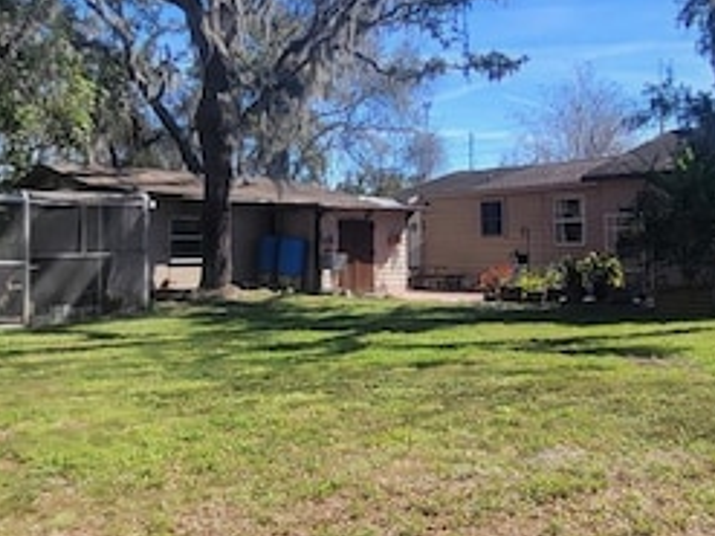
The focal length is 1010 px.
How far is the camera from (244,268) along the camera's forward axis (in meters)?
23.0

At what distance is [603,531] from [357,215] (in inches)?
793

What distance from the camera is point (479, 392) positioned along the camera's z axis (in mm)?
7491

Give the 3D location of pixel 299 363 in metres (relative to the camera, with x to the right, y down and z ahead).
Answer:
(-0.54, 0.89, 9.54)

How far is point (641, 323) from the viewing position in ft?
43.0

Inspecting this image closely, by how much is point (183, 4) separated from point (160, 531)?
1484 cm

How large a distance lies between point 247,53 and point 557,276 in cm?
775

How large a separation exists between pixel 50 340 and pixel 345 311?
5199mm

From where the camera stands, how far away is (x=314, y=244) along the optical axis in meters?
22.8

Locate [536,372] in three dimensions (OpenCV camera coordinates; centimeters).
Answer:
(151, 87, 854)

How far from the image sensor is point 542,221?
24286 millimetres

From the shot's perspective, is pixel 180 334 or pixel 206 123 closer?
pixel 180 334

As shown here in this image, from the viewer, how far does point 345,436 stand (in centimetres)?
602

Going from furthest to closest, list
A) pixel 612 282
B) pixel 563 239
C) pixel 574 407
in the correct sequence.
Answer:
1. pixel 563 239
2. pixel 612 282
3. pixel 574 407

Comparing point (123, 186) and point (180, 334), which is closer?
point (180, 334)

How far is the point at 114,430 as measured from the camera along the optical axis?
20.7 feet

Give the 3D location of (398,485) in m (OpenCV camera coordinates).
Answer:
(0.19, 1.03, 4.85)

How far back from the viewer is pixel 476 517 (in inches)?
170

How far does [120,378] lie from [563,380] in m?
3.75

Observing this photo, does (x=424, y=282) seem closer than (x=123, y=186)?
No

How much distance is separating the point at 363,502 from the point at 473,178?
26447 mm

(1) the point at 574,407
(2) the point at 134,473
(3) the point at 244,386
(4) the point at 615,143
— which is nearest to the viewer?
(2) the point at 134,473

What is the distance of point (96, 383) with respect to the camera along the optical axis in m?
8.45
